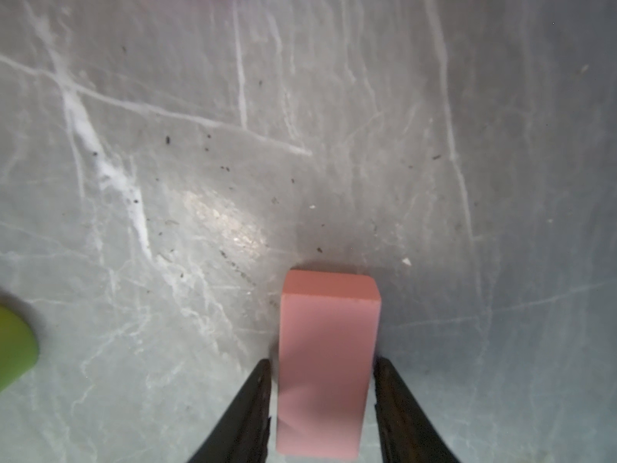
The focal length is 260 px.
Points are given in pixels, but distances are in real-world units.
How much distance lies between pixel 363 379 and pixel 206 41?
0.340ft

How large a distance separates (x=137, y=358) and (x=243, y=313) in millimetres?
46

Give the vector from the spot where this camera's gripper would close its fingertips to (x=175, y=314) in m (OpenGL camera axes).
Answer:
(-0.053, 0.020, -0.002)

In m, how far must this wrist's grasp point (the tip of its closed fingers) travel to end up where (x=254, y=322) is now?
0.03

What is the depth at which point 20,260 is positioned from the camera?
9.6 cm

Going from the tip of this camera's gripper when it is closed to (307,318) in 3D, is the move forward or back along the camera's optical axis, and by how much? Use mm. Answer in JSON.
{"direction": "back", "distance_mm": 18}

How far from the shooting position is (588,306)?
8.6cm

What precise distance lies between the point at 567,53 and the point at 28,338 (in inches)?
7.69

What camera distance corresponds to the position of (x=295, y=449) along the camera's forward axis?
9.2 cm

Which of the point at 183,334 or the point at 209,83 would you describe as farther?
the point at 183,334

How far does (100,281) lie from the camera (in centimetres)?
9.6

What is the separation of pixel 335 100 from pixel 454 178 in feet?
0.14

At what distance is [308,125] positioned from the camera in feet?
0.25

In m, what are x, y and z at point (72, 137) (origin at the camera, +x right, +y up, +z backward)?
(-0.071, 0.027, -0.082)

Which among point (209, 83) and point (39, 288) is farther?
point (39, 288)

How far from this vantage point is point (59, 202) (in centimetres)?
8.8

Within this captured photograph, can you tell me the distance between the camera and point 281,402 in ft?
0.28

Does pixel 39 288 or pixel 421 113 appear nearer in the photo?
pixel 421 113

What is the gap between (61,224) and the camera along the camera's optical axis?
9.1cm

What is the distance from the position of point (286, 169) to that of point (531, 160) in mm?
75

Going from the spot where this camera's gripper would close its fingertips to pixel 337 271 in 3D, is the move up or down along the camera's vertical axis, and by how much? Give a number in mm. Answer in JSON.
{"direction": "up", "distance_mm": 35}

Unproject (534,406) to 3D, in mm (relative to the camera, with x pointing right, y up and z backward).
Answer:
(90, -65, -100)

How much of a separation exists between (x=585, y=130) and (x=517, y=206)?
26mm

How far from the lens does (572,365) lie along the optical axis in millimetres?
93

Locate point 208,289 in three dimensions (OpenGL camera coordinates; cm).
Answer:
(-3.5, -1.9, -9.4)
